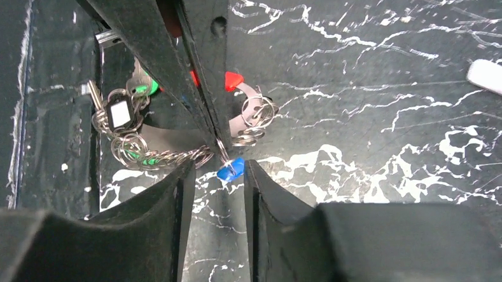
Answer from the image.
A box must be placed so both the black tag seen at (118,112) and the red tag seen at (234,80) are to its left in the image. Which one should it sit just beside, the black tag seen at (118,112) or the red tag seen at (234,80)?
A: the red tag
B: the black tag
A: the red tag
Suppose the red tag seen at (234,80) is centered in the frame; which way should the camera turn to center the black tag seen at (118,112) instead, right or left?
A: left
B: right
A: left
